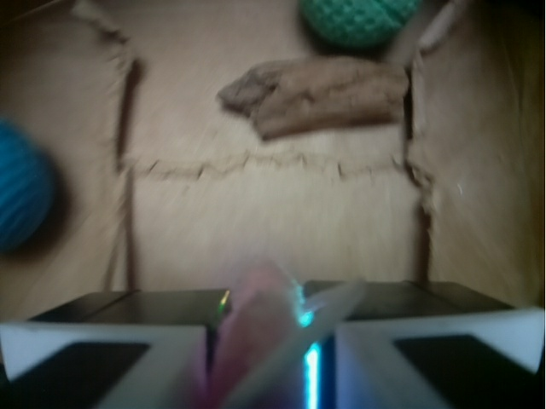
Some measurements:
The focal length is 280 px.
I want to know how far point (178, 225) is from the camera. around 3.8 inches
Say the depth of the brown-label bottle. There isn't a brown-label bottle in this view.
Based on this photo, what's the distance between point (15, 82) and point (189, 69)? around 2.4 inches
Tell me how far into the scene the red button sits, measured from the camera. I can't answer that: there isn't a red button in the photo.
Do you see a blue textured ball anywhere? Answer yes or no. yes
